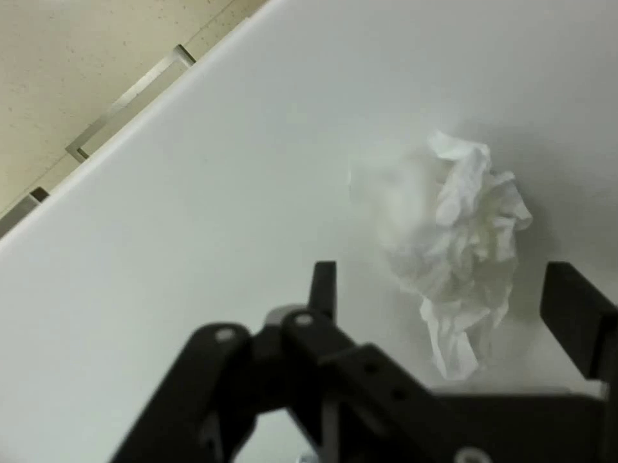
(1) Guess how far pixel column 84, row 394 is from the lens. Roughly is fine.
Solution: 23 cm
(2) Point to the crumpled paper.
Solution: column 468, row 238
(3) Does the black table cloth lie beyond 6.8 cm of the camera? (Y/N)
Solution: I can't tell, because I don't see any black table cloth.
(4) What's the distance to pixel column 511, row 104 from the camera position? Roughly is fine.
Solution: 15 cm
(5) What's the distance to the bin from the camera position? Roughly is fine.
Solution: No bin in view, so I can't say.
